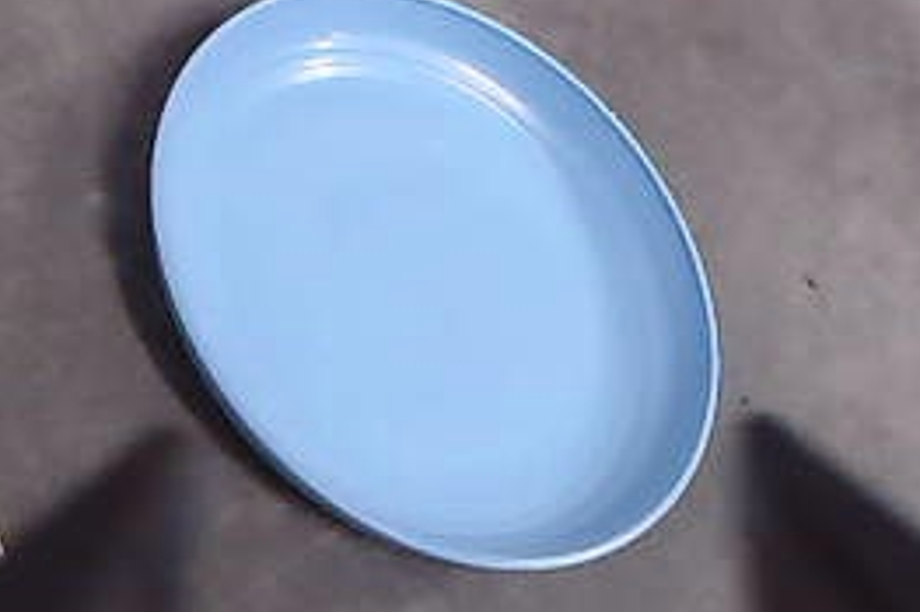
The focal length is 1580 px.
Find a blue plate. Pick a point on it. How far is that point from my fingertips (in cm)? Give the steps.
Where the fingertips would meet: pixel (484, 467), depth ≈ 12.3 cm
Blue plate: pixel (439, 292), depth ≈ 49.8 cm
Ahead = object depth - fingertip depth = 49.8 - 12.3 = 37.5 cm
Right of the fingertips ≈ -1.1 cm
Down from the fingertips ≈ 3.5 cm
Distance = √(ahead² + right² + down²) = √(37.5² + (-1.1)² + 3.5²) = 37.7 cm
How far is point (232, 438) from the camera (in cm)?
43.5
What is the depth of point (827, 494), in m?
0.107
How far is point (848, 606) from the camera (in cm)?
9.2
